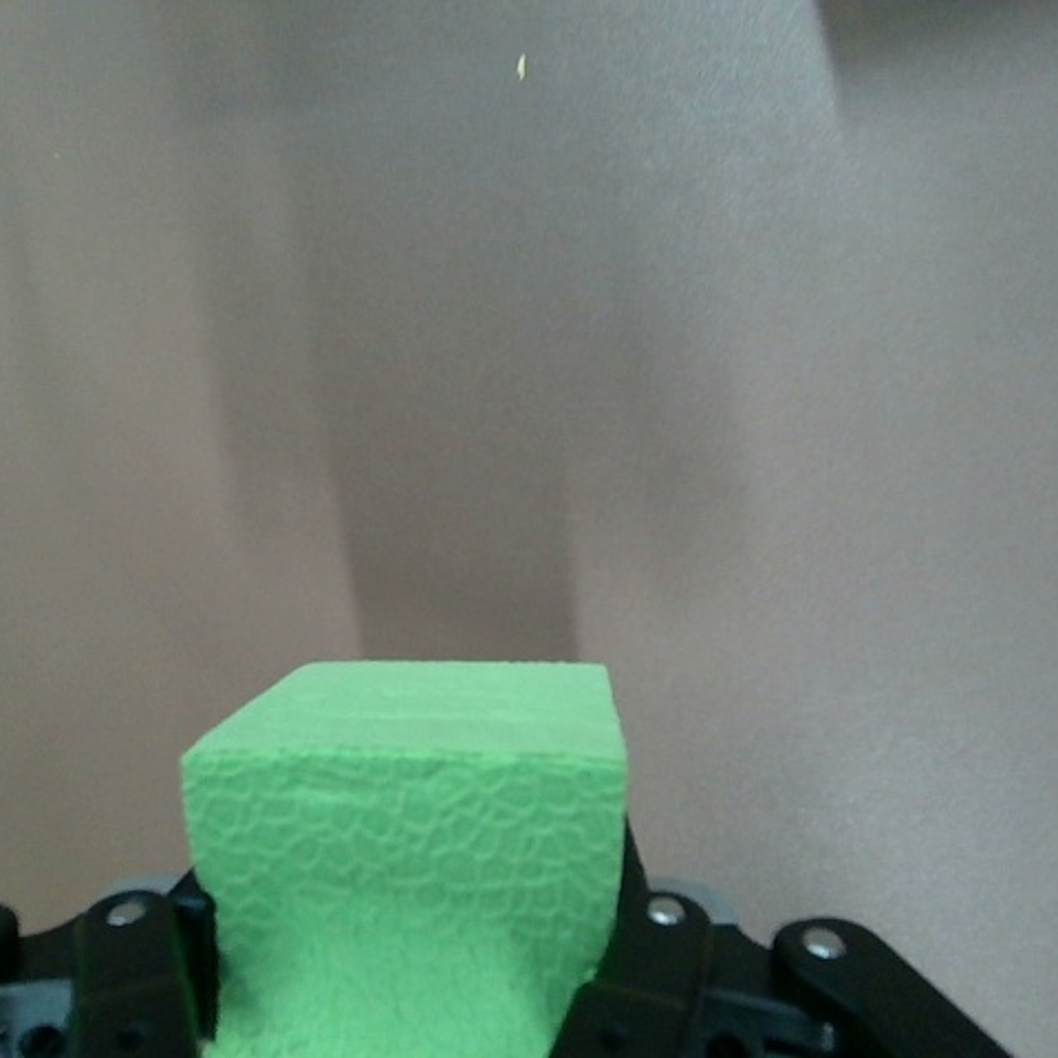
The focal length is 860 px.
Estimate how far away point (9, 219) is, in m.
0.276
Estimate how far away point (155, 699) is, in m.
0.274
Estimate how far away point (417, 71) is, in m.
0.240
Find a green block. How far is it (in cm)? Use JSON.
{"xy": [404, 825], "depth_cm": 11.0}
